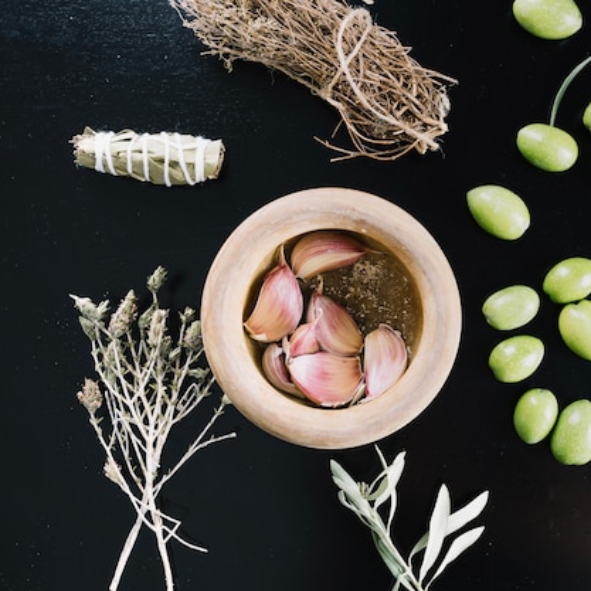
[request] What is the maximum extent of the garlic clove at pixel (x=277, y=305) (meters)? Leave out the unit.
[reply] 0.037
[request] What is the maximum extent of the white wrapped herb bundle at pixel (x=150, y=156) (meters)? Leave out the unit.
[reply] 0.064
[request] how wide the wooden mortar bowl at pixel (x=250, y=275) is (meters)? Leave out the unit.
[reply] 0.101
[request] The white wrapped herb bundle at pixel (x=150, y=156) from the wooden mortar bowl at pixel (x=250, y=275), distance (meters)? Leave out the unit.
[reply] 0.085
